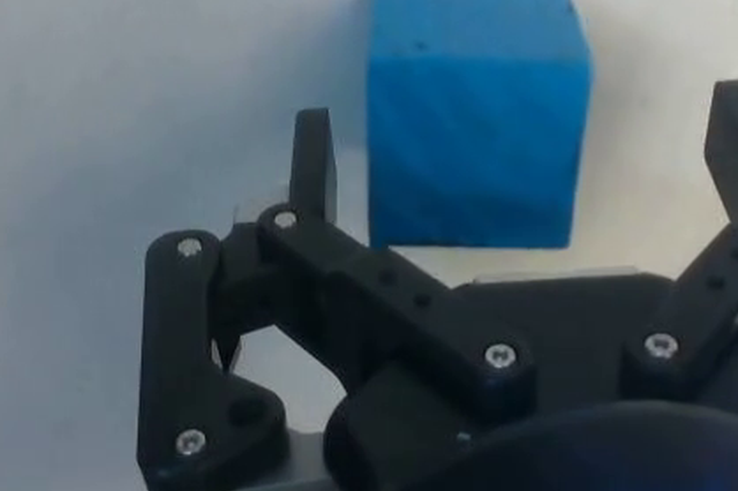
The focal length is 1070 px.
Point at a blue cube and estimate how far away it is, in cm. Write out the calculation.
Position in the image: (481, 64)
Edges: (368, 113), (587, 113)
Size in the image = 587 - 368 = 219 px
True size ≈ 4.8 cm
Depth = focal length · true size / size in the image = 1070 · 4.8 / 219 = 23.5 cm
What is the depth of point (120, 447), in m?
0.367
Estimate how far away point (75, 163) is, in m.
0.304
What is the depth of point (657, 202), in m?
0.306
